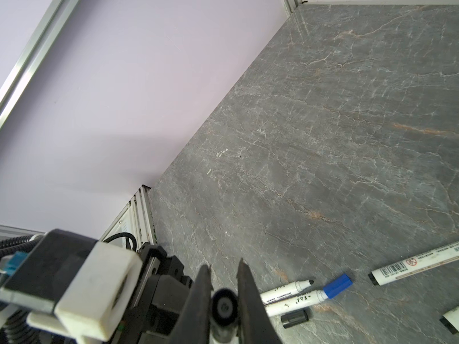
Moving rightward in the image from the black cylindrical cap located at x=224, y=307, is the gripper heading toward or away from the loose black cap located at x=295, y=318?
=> Toward.
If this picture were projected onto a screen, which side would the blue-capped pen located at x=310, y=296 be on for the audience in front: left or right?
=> Right.
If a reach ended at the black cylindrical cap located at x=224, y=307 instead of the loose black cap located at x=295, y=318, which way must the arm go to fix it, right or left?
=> Right.
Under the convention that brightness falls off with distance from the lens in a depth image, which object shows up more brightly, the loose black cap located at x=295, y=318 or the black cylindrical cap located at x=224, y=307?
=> The black cylindrical cap.
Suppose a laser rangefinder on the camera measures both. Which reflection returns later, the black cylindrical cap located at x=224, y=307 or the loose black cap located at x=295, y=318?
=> The loose black cap.
